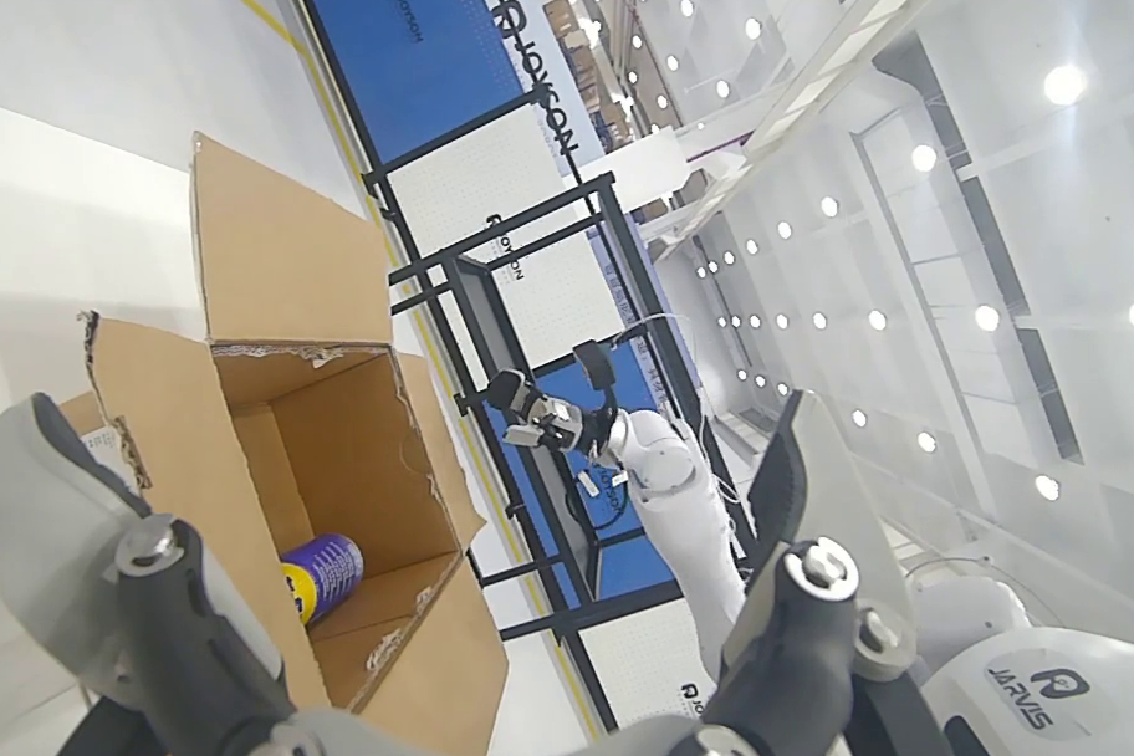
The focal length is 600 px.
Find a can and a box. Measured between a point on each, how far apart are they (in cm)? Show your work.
Can: pixel (320, 573), depth ≈ 51.9 cm
Box: pixel (335, 451), depth ≈ 64.0 cm
Gap across the image ≈ 9.3 cm
Depth gap = 64.0 - 51.9 = 12.1 cm
Distance = sqrt(gap across the image^2 + depth gap^2) = sqrt(9.3^2 + 12.1^2) = 15.3 cm
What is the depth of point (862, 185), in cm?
495.5
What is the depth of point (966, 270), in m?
4.485
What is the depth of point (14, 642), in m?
0.324
